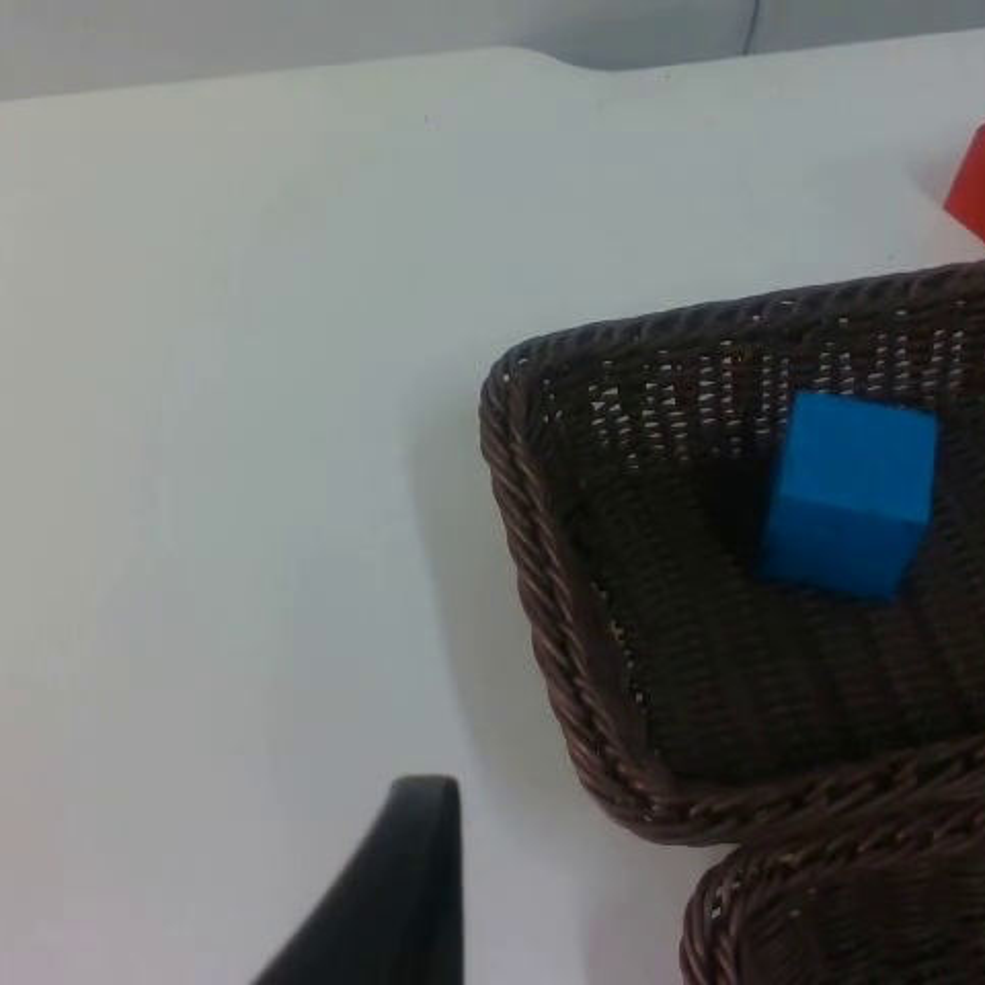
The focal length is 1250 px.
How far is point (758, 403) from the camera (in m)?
0.485
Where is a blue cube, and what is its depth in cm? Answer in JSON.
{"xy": [850, 497], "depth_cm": 42.4}
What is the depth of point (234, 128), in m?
0.607
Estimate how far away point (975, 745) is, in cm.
38.1
